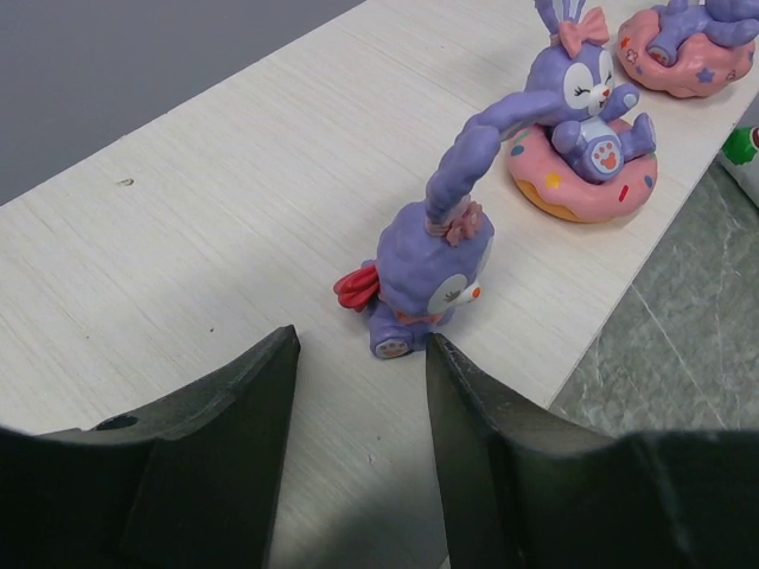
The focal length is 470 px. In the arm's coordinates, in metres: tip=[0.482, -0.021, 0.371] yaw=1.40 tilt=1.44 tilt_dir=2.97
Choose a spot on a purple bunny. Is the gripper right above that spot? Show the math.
Purple bunny: pixel (728, 23)
Spot straight below the gripper: (359, 352)
Offset right in the image: about 0.165 m
Offset up in the image: about 0.156 m
Image right, in the arm's axes = (cos(yaw), sin(yaw)) = (cos(1.40), sin(1.40)) = (0.170, 0.985)
Image up, in the arm's axes = (-sin(yaw), cos(yaw)) = (-0.985, 0.170)
Move = offset right * image right + offset up * image up = 0.165 * (0.170, 0.985) + 0.156 * (-0.985, 0.170) = (-0.126, 0.189) m
Goal = tip + move = (0.482, -0.021) + (-0.126, 0.189) = (0.356, 0.168) m
Length of the move = sqrt((-0.126)^2 + 0.189^2) = 0.227 m
Lined up (within 0.02 m)? 0.227 >= 0.02, so no
